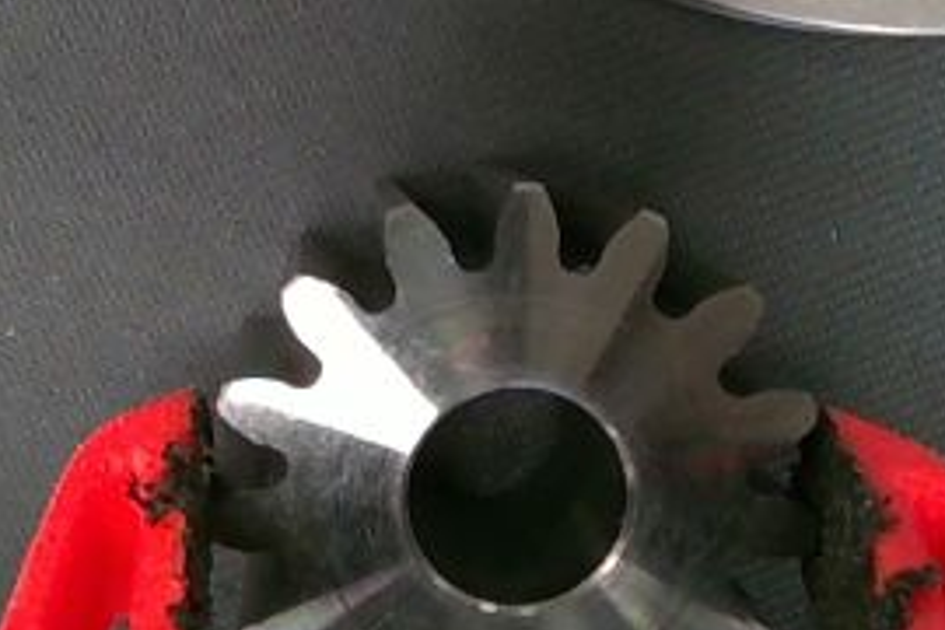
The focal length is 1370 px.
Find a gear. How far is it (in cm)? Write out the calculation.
Position in the image: (512, 512)
Edge pixels: (246, 490), (764, 490)
Size in the image = 764 - 246 = 518 px
True size ≈ 3.6 cm
Distance = focal length * true size / size in the image = 1370 * 3.6 / 518 = 9.5 cm
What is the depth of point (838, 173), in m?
0.114
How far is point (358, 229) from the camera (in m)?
0.112
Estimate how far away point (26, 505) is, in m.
0.112
